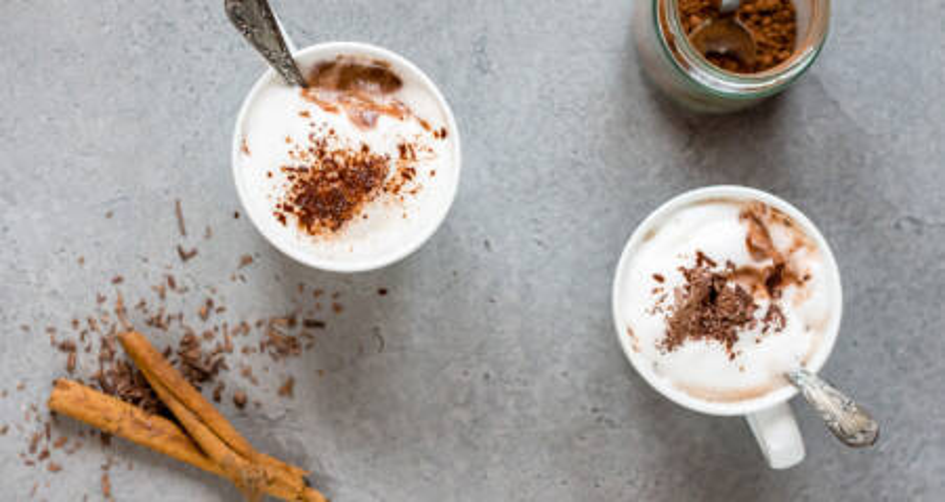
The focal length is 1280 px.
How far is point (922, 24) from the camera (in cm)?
52.4
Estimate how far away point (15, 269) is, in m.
0.536
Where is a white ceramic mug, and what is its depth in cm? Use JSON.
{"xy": [763, 406], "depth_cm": 48.0}
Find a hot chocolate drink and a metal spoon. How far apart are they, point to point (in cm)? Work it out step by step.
Hot chocolate drink: at (347, 160), depth ≈ 47.1 cm
Metal spoon: at (836, 410), depth ≈ 46.3 cm
Gap in the image plane ≈ 20.0 cm
Depth gap = 47.1 − 46.3 = 0.8 cm
Straight-line distance = √(gap in the image plane² + depth gap²) = √(20.0² + 0.8²) = 20.0 cm
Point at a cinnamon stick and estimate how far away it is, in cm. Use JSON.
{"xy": [194, 400], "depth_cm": 52.0}
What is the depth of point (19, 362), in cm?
53.6
